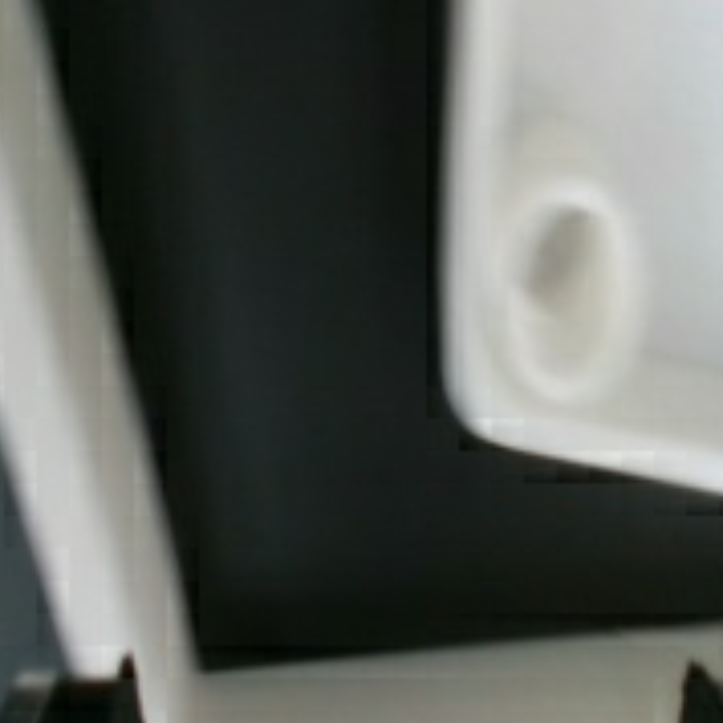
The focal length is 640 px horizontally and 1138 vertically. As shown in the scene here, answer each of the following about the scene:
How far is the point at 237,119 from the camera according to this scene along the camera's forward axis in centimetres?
17.8

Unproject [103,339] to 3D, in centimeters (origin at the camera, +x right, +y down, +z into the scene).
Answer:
(-7.6, -0.4, 19.0)

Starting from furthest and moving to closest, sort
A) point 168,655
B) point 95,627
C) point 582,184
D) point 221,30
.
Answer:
point 168,655, point 95,627, point 221,30, point 582,184

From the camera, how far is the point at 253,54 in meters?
0.172

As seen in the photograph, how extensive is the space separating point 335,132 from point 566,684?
4.97 inches

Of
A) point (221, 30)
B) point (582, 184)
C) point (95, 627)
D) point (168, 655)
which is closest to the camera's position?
point (582, 184)

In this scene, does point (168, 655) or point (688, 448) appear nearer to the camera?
point (688, 448)

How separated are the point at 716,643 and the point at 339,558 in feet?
0.412

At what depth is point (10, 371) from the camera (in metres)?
0.169

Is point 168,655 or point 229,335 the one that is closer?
point 229,335

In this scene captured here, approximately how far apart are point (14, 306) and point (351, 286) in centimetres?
8.8

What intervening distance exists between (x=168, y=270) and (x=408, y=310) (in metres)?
0.072

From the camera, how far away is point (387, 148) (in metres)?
0.176

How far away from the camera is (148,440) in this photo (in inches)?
8.28

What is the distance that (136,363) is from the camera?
0.202m

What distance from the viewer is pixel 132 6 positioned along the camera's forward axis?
17.1 centimetres

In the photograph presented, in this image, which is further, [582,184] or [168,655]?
[168,655]

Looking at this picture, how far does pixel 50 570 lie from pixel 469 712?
5.20 inches

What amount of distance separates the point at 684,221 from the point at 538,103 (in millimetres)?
45

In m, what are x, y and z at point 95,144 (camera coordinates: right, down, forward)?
(-0.075, -0.034, 0.183)

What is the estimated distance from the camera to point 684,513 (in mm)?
202

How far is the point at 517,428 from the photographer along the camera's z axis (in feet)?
0.532

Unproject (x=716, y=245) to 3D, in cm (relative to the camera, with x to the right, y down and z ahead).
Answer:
(9.7, -1.8, 17.5)
